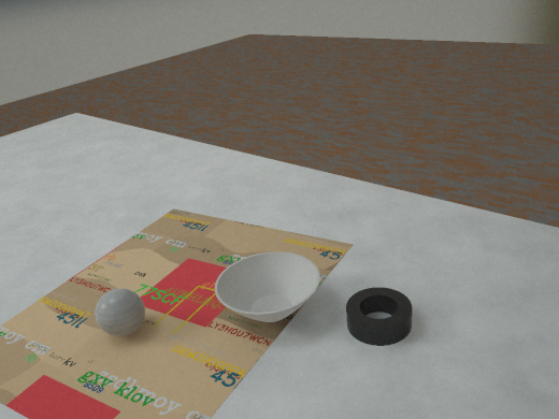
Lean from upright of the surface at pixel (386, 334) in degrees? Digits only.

0

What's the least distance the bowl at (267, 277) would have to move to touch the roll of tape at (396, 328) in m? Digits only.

0.029

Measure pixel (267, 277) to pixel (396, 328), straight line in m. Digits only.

0.138

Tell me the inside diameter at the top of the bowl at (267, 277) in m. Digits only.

0.090

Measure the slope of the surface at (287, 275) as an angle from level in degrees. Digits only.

48

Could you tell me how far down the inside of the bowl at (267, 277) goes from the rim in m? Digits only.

0.030

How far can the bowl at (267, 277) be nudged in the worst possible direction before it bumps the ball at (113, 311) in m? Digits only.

0.067

